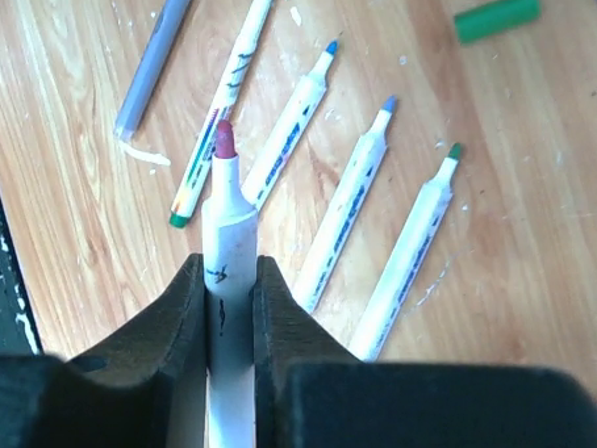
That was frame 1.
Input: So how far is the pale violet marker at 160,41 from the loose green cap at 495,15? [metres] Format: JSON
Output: {"value_m": 0.153}
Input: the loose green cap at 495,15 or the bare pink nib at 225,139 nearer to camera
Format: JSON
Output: {"value": "bare pink nib"}
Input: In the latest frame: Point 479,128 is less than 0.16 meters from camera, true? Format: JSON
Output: {"value": false}
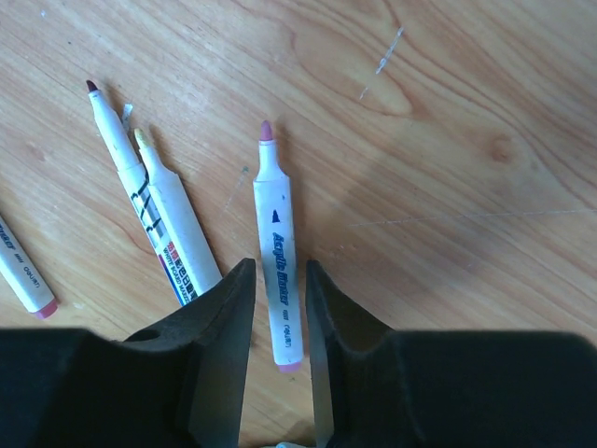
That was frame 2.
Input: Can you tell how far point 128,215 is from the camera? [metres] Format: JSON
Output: {"value_m": 0.160}
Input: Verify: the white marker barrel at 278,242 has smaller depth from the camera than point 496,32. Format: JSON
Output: {"value": false}
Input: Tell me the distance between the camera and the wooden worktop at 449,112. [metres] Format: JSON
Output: {"value_m": 0.114}
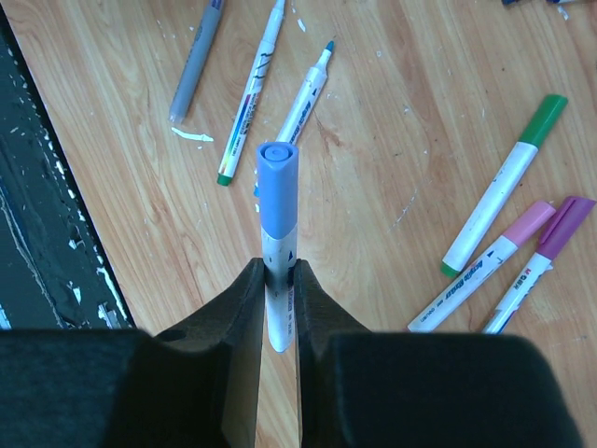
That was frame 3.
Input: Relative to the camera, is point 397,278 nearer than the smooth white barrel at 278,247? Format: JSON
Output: {"value": false}
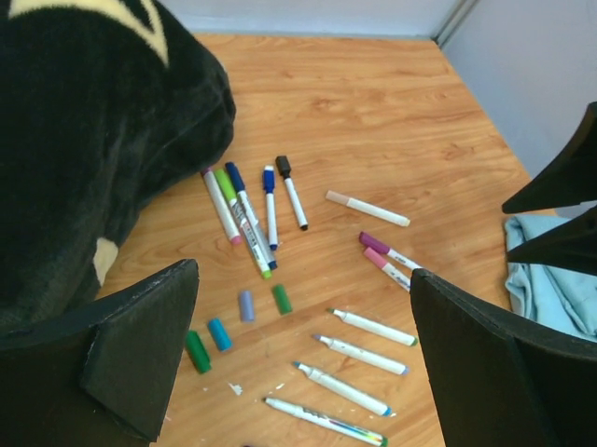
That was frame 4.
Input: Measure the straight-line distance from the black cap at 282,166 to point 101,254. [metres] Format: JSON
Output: {"value_m": 0.244}
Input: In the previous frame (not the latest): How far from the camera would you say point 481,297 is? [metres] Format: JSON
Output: {"value_m": 0.239}
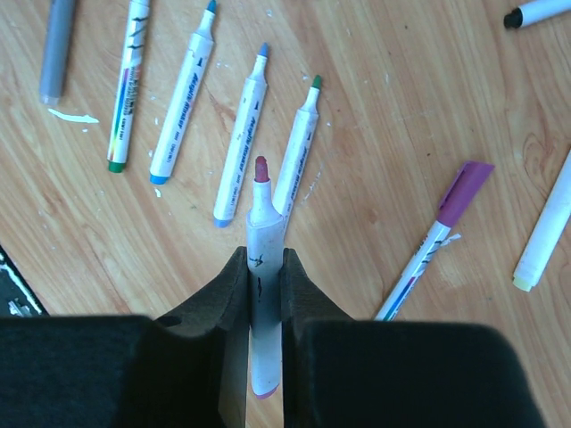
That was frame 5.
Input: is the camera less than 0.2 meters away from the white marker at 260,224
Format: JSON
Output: {"value": true}
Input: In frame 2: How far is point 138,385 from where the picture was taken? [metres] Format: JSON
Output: {"value_m": 0.047}
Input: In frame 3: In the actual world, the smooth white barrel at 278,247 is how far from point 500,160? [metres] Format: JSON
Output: {"value_m": 0.174}
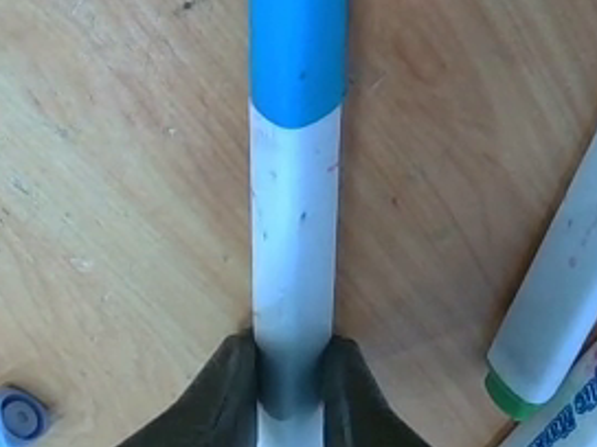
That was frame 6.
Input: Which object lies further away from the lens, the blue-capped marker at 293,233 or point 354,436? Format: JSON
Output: {"value": "blue-capped marker at 293,233"}
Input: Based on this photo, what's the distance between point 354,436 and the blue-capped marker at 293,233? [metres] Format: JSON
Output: {"value_m": 0.035}
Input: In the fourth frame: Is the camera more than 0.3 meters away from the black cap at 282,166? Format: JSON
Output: {"value": true}
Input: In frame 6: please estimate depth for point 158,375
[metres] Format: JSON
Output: {"value_m": 0.156}
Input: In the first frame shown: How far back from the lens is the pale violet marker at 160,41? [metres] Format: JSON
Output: {"value_m": 0.248}
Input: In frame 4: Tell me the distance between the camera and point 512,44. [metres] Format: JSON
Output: {"value_m": 0.697}
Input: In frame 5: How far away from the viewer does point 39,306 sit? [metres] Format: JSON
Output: {"value_m": 0.274}
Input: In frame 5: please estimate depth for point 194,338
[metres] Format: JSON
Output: {"value_m": 0.045}
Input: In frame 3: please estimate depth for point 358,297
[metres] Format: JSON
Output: {"value_m": 0.257}
